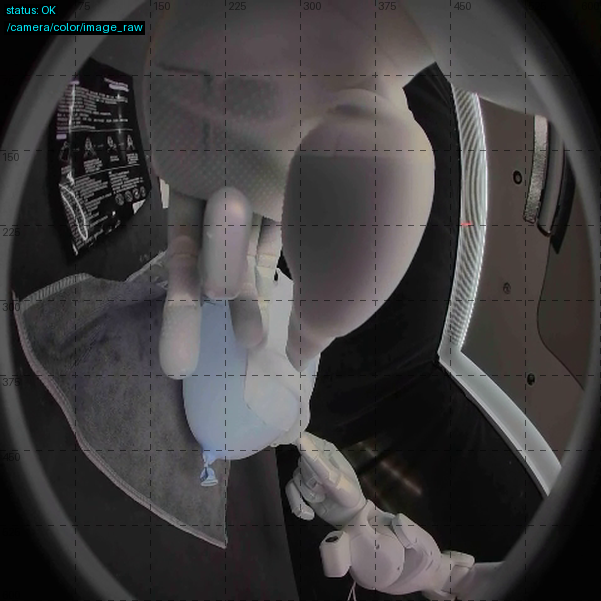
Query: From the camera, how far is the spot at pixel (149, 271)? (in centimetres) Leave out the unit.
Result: 15
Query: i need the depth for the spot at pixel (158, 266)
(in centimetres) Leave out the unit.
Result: 17
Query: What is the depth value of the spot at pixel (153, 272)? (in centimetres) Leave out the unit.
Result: 16
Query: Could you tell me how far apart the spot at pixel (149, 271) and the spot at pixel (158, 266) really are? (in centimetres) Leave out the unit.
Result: 2
